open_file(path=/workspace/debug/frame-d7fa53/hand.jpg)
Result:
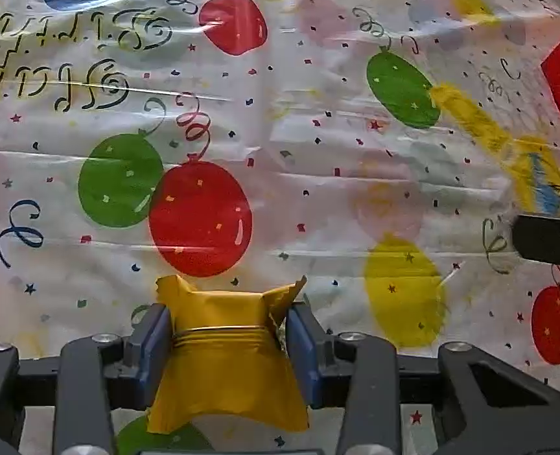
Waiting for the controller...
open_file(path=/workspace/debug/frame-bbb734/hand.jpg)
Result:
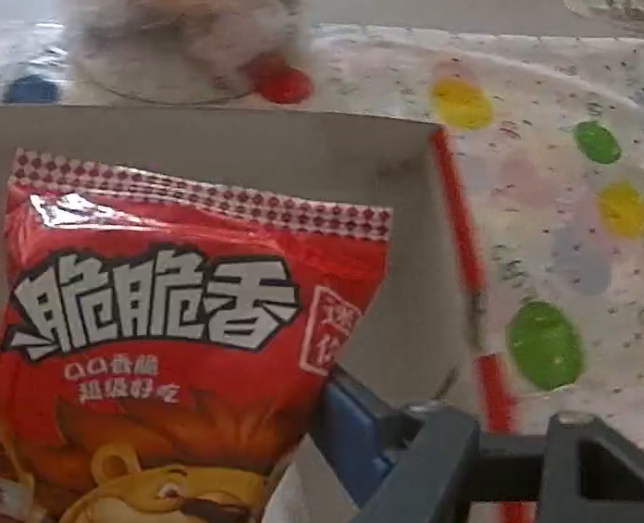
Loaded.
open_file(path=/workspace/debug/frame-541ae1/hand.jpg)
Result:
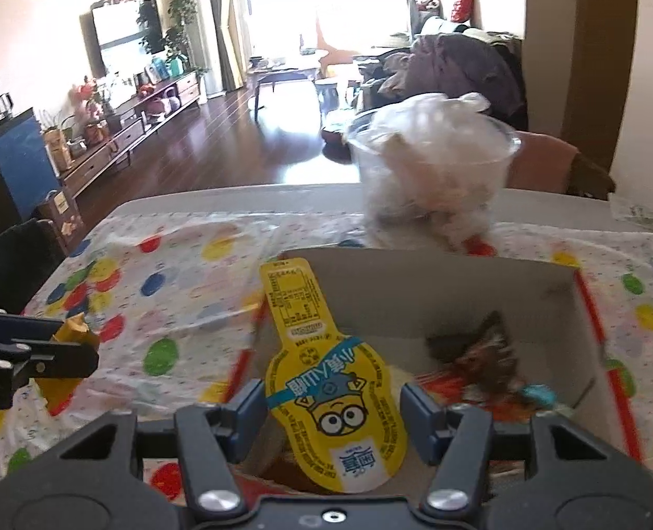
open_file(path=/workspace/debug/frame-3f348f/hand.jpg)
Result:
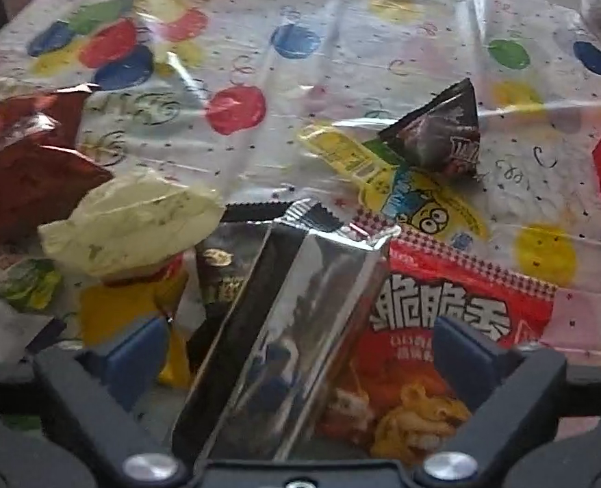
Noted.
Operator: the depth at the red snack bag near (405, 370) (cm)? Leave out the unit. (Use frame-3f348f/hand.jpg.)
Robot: 18.6
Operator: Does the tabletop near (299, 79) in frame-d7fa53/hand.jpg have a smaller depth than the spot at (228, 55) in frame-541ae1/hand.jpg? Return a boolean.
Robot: true
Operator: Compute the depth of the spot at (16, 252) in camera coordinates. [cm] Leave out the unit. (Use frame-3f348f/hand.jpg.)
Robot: 22.2
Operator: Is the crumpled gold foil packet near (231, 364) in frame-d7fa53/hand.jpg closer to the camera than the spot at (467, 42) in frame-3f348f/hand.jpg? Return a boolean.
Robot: true
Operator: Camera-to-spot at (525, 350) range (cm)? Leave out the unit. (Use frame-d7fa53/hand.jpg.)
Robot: 21.8
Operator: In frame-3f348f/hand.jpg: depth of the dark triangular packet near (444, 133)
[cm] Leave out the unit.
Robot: 26.0
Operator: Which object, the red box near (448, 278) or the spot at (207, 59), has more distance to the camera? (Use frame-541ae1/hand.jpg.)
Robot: spot at (207, 59)
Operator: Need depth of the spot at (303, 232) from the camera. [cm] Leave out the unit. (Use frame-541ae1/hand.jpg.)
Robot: 57.6
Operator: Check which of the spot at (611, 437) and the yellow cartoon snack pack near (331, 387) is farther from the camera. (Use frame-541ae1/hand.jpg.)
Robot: spot at (611, 437)
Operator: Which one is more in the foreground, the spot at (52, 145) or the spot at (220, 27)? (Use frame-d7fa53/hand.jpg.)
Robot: spot at (52, 145)
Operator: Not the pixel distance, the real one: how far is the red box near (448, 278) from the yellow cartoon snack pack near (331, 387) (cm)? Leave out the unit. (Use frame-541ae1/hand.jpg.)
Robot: 23.5
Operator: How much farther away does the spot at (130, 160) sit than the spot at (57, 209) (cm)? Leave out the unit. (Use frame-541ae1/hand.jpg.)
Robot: 117.4
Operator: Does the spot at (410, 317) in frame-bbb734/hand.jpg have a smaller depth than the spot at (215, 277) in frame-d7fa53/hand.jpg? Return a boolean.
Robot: false
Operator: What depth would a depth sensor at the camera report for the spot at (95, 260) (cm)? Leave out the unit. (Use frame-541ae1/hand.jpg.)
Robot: 57.2
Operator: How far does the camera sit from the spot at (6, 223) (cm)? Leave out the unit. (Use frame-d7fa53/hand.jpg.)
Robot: 17.0
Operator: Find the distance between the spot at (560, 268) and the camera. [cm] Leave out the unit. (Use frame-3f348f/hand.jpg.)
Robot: 25.8
